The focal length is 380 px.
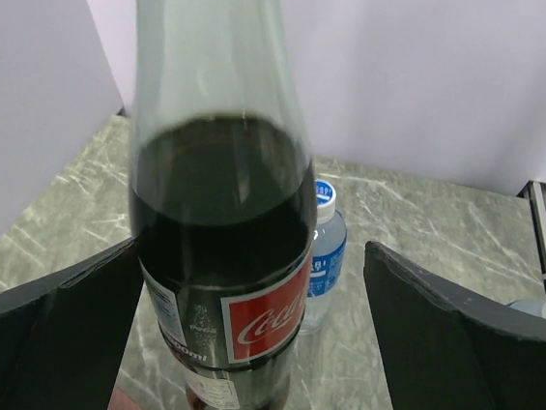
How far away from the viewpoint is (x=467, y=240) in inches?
20.36

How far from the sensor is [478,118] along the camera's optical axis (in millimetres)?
533

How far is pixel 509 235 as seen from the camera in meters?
0.523

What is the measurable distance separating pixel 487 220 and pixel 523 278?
9.3 centimetres

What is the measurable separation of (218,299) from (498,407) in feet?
0.243

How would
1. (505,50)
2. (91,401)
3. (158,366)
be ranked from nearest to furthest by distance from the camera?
(91,401), (158,366), (505,50)

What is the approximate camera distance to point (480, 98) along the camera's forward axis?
0.511m

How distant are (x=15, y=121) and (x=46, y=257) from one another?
188mm

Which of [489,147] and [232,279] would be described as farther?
[489,147]

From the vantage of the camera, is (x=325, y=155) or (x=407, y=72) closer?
(x=407, y=72)

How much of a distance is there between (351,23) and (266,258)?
0.459 meters

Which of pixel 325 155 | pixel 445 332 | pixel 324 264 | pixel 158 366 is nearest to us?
pixel 445 332

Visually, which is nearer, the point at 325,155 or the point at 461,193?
the point at 461,193

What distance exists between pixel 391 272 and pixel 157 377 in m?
0.363

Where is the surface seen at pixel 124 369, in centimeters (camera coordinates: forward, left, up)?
(40.3, 16.0, -17.7)

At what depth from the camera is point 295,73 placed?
1.828 feet

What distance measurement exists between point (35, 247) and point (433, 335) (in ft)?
1.794

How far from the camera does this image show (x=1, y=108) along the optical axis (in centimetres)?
47.6

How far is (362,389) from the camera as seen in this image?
15.52 inches

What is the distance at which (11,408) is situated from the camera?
0.074 metres

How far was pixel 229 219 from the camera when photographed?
10.3cm

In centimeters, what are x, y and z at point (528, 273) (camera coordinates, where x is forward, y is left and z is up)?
(48.5, -32.8, -8.8)

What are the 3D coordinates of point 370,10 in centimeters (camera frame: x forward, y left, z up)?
(46.6, -12.1, 24.2)
